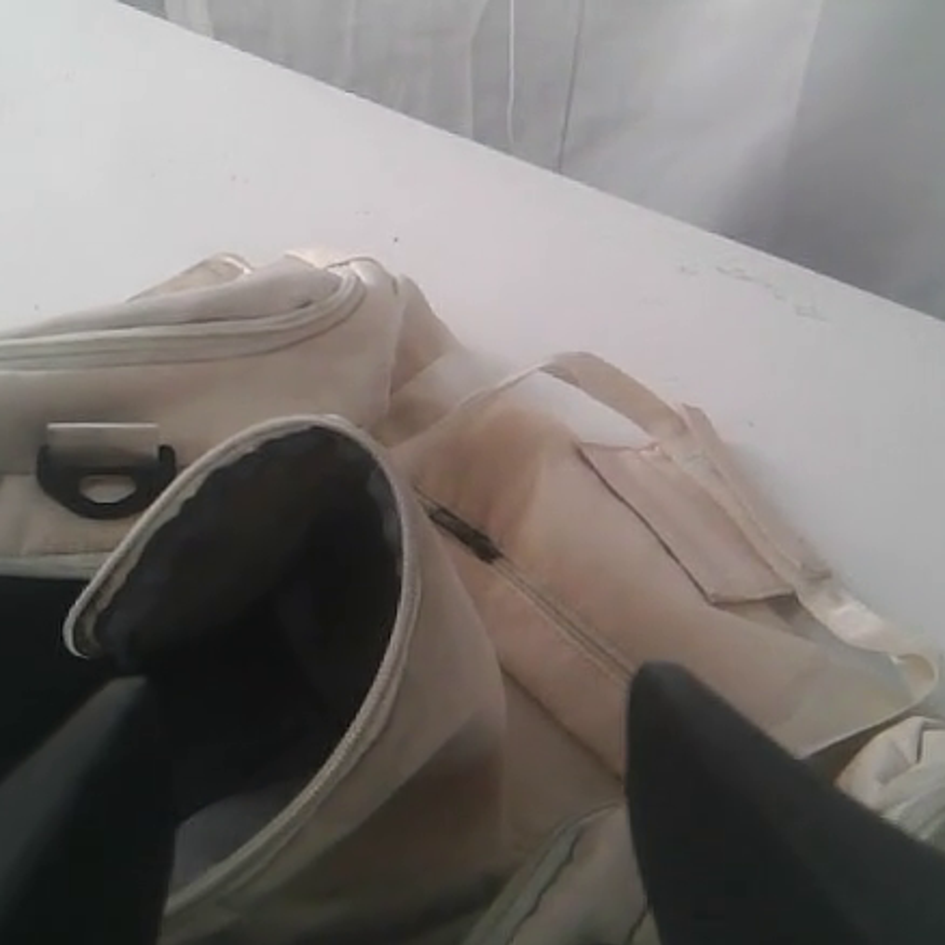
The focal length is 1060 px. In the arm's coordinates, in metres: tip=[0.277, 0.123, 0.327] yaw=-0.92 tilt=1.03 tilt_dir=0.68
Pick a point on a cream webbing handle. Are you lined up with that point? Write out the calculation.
Cream webbing handle: at (689, 441)
Going straight down, the gripper lands: below the picture
Gap right in the picture ≈ 0.151 m
Gap up in the picture ≈ 0.300 m
Picture right, in the arm's axes = (cos(yaw), sin(yaw)) = (cos(-0.92), sin(-0.92)) = (0.606, -0.796)
Picture up, in the arm's axes = (-sin(yaw), cos(yaw)) = (0.796, 0.606)
Move = gap right × picture right + gap up × picture up = 0.151 × (0.606, -0.796) + 0.300 × (0.796, 0.606) = (0.330, 0.062) m
Goal = tip + move = (0.277, 0.123) + (0.330, 0.062) = (0.607, 0.185) m
Length of the move = √(0.330² + 0.062²) = 0.336 m
Lined up (within 0.02 m)? 0.336 ≥ 0.02, so no
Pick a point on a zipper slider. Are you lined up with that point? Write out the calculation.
Zipper slider: at (469, 533)
Going straight down, the gripper lands: below the picture
Gap right in the picture ≈ 0.037 m
Gap up in the picture ≈ 0.241 m
Picture right, in the arm's axes = (cos(yaw), sin(yaw)) = (cos(-0.92), sin(-0.92)) = (0.606, -0.796)
Picture up, in the arm's axes = (-sin(yaw), cos(yaw)) = (0.796, 0.606)
Move = gap right × picture right + gap up × picture up = 0.037 × (0.606, -0.796) + 0.241 × (0.796, 0.606) = (0.214, 0.117) m
Goal = tip + move = (0.277, 0.123) + (0.214, 0.117) = (0.491, 0.240) m
Length of the move = √(0.214² + 0.117²) = 0.244 m
Lined up (within 0.02 m)? 0.244 ≥ 0.02, so no
